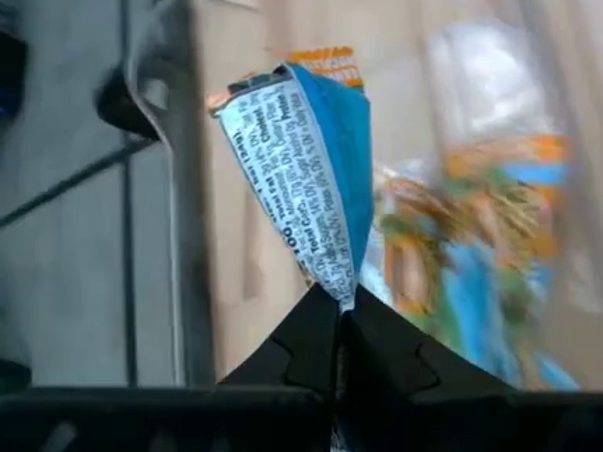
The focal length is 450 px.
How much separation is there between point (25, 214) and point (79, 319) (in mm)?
780

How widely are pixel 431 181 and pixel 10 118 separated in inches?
117.05

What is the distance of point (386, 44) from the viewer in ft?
0.792

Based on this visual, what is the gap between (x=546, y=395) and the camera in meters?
0.037

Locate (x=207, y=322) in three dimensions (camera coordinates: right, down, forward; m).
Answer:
(-0.062, 0.064, 0.300)

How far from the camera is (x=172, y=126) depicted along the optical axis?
0.329 m

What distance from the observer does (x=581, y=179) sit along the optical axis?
18.2 centimetres

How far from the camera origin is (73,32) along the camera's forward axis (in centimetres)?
217.6

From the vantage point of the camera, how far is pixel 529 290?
18.1cm

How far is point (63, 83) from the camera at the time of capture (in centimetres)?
218.7

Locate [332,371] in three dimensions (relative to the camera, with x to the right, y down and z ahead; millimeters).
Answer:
(5, 22, 68)

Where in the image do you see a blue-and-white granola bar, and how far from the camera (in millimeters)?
[307, 165], 93 millimeters

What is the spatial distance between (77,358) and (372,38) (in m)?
1.997

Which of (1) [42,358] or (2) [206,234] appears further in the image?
(1) [42,358]

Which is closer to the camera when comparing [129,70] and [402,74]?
[402,74]

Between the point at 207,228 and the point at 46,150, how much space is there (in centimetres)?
229.6

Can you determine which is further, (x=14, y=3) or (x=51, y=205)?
(x=14, y=3)

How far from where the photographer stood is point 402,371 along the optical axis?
64mm
